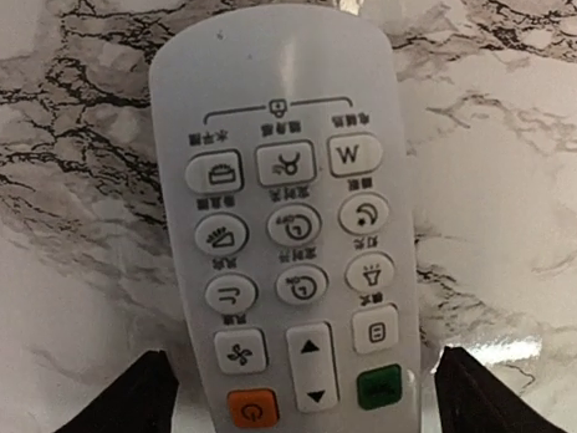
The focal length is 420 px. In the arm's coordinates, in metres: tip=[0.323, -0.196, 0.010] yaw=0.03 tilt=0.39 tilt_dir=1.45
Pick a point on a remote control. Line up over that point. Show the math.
Remote control: pixel (276, 107)
Where the gripper would land: (304, 375)
Error right in the image ≈ -0.004 m
Error up in the image ≈ 0.062 m
Image right, in the arm's axes = (cos(yaw), sin(yaw)) = (cos(0.03), sin(0.03)) = (1.000, 0.030)
Image up, in the arm's axes = (-sin(yaw), cos(yaw)) = (-0.030, 1.000)
Move = error right × image right + error up × image up = -0.004 × (1.000, 0.030) + 0.062 × (-0.030, 1.000) = (-0.006, 0.062) m
Target = tip + move = (0.323, -0.196) + (-0.006, 0.062) = (0.317, -0.134) m
Length of the move = √((-0.006)² + 0.062²) = 0.062 m
Lined up already (within 0.02 m)? 0.062 ≥ 0.02, so no
